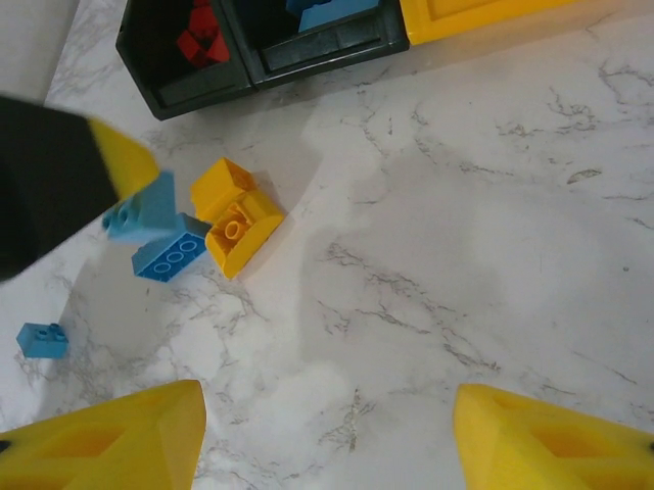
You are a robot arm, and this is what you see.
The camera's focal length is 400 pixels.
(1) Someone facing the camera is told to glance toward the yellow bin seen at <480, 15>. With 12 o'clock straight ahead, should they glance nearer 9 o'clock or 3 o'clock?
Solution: 9 o'clock
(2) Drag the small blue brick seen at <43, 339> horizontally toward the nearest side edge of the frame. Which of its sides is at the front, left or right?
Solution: left
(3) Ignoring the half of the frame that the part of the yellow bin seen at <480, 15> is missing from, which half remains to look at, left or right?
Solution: right
